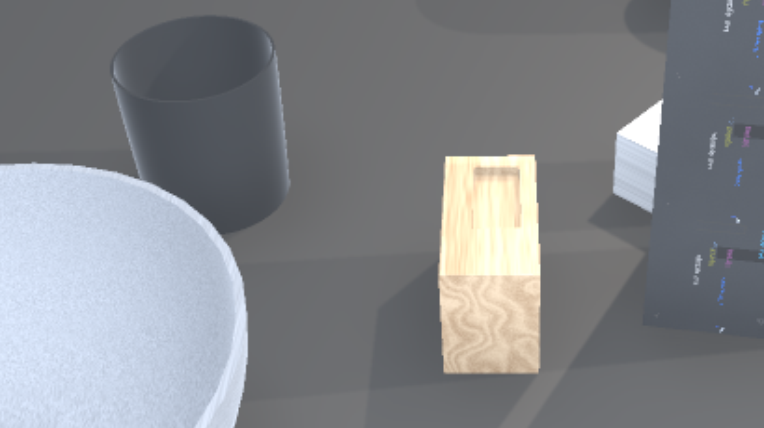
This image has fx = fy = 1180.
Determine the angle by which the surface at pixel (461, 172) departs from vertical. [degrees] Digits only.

90

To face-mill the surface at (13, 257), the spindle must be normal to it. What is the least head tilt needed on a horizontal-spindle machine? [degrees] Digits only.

27

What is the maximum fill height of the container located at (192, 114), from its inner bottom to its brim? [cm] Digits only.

6

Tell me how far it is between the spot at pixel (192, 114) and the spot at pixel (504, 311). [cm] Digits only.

14

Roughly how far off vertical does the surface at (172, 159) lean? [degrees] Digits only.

2

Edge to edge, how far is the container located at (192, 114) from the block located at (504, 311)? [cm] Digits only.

8

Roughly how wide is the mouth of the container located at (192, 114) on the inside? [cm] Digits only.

6

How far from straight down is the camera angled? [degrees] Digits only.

50

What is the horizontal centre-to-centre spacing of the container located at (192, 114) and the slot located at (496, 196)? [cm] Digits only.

14

